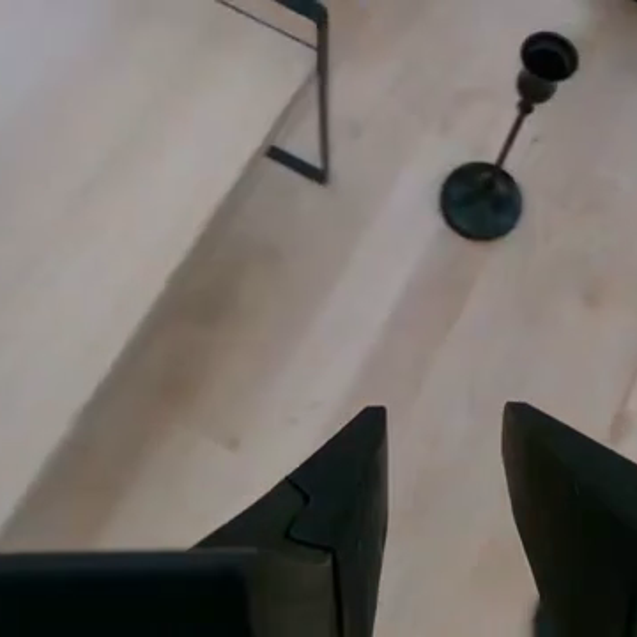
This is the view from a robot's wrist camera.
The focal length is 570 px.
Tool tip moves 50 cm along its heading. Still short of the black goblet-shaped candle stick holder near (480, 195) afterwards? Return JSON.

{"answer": false}

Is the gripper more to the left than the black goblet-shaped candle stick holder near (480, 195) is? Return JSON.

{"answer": true}

